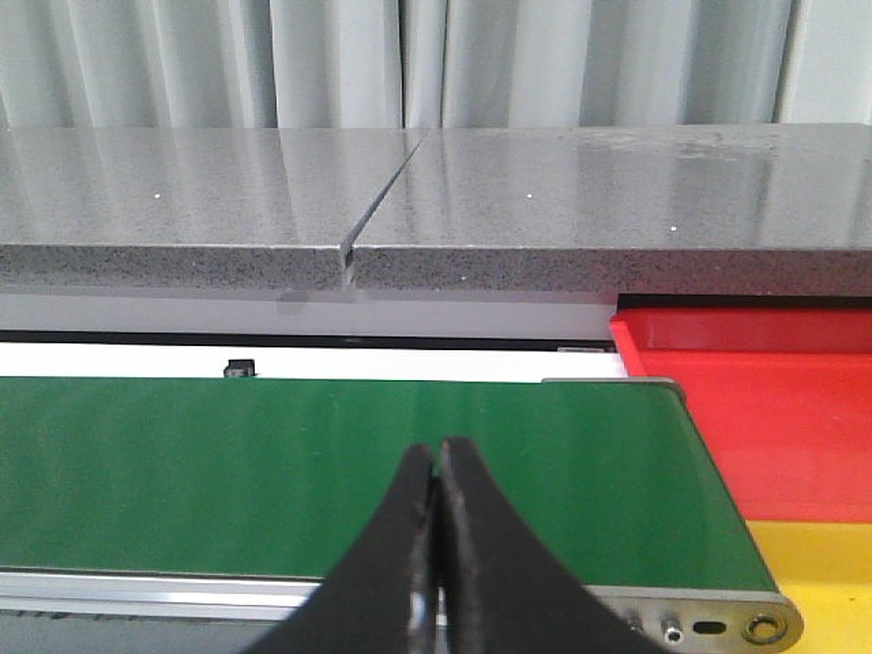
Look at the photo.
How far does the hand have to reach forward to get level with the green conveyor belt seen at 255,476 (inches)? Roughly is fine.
7 inches
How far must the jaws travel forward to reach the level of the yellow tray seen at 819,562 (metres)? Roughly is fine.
0.17 metres
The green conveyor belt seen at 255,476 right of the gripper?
no
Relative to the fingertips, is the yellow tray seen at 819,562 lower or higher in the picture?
lower
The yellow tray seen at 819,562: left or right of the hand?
right
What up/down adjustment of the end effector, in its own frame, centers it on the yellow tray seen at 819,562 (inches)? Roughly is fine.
down by 6 inches
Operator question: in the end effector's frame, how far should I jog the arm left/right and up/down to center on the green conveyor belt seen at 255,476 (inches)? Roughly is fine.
left by 3 inches, then down by 4 inches
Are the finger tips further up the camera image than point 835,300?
no
